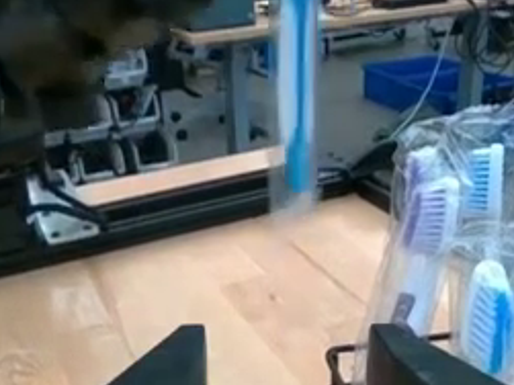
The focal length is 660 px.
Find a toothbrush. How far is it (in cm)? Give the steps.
Location: (486, 191)
Edge pixels: (481, 216), (489, 147)
Size in the image = √((489 − 481)² + (216 − 147)²) = 69 px
True size ≈ 2.8 cm
Depth = focal length × true size ÷ size in the image = 660 × 2.8 ÷ 69 = 26.8 cm
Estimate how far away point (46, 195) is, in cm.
64.0
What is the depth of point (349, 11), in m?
2.429
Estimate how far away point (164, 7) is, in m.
0.238
